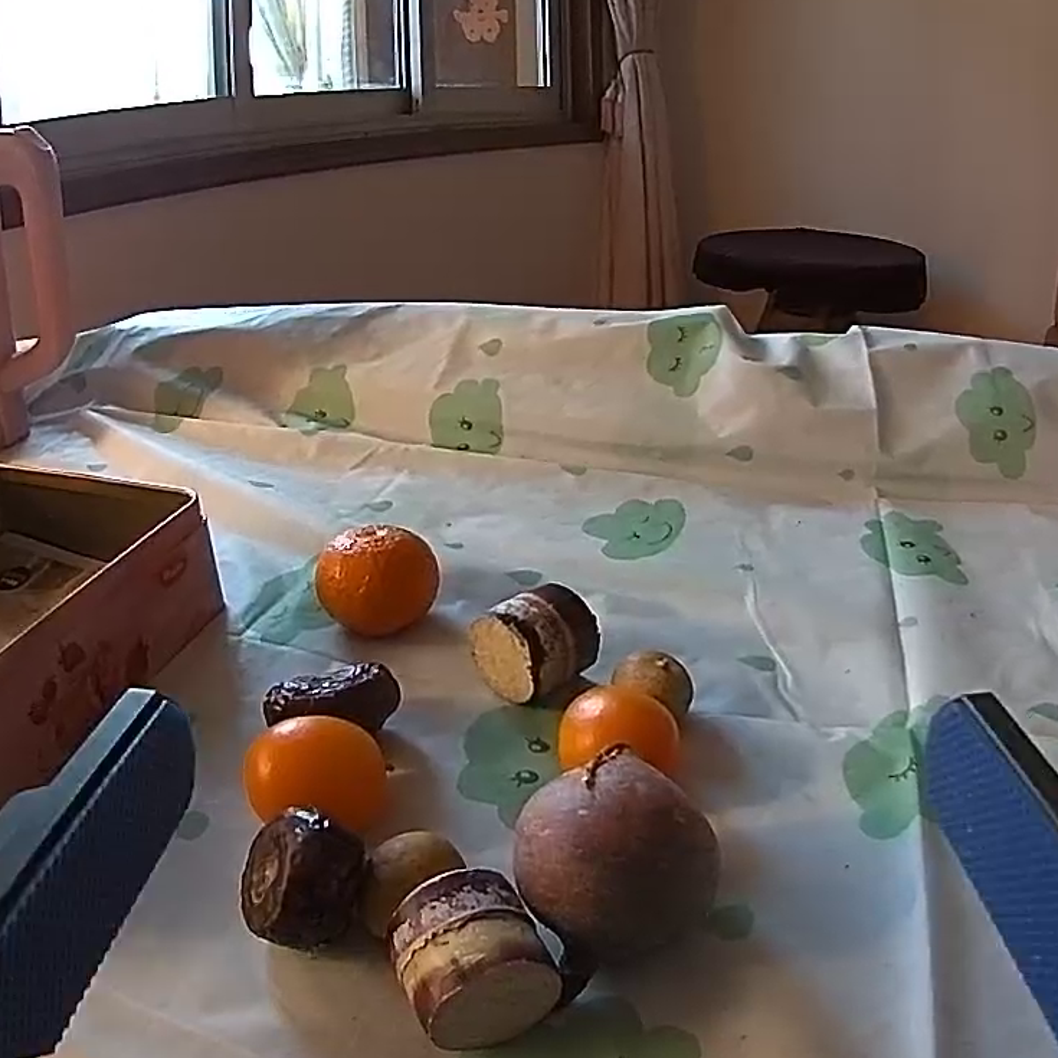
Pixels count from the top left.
1. How wide must the gripper open to fit around the small orange @ 374,577? Measure in m. Answer in a sentence.
For the small orange @ 374,577, the width is 0.043 metres.
